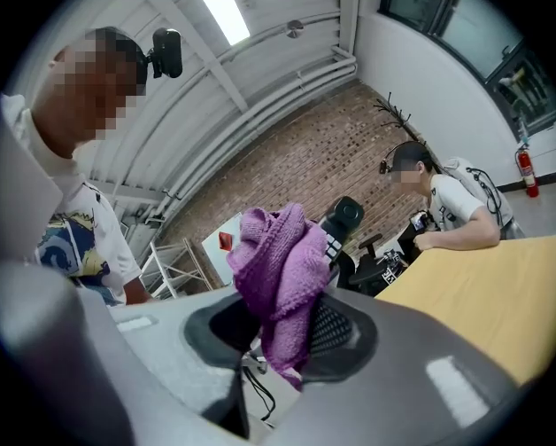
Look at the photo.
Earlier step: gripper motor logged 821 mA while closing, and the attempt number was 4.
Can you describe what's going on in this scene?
A gripper holds a bunched-up purple knitted cloth between its jaws in an indoor workspace. Two people wearing head-mounted devices are nearby, one on the left and one by a yellowish tabletop on the right. Behind them are a brick wall, a white ceiling with pipes, and a red fire extinguisher.
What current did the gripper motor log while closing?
821 mA
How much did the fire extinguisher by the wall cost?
The photo can't show its price.
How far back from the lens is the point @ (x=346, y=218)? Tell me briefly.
I'd estimate 152 mm.
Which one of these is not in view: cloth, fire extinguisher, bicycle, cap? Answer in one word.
Bicycle
